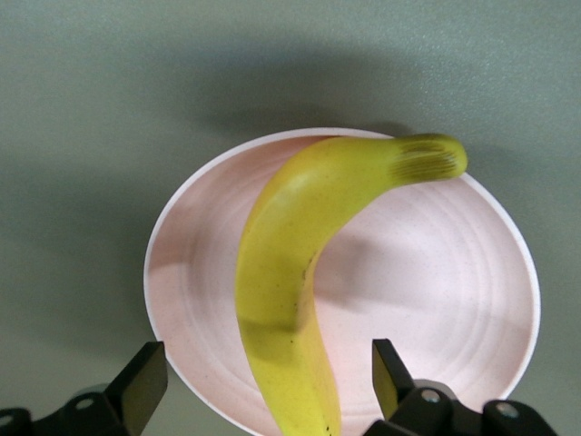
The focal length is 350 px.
> Where in the image do you see a pink plate, and how far from the camera (in cm)?
(454, 282), 17.6 centimeters
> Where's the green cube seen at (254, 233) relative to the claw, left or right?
I can't spot any green cube.
> How far in front of the tool tip does the tape seen at (103, 327) sit along the gripper's axis, ignoring sideways offset?
No tape in view, so I can't say.
